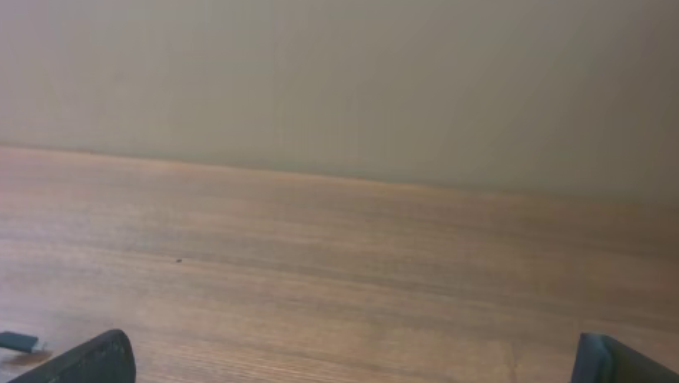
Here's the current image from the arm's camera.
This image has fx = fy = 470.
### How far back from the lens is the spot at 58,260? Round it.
Looks like 46 centimeters.

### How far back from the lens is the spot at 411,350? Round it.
Looks like 35 centimeters.

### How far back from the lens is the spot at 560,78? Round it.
Looks like 55 centimeters.

